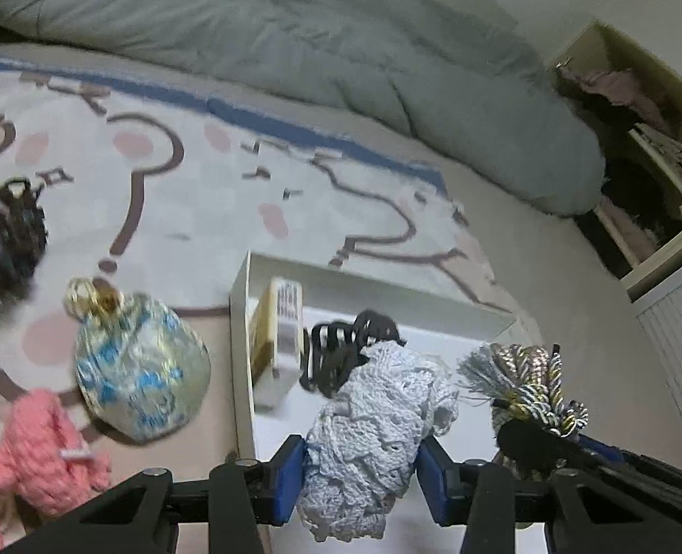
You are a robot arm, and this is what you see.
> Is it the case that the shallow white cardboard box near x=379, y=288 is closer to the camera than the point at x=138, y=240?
No.
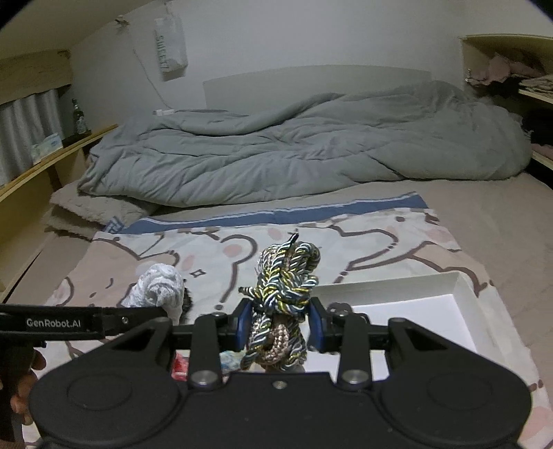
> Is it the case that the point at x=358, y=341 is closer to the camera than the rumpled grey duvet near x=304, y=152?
Yes.
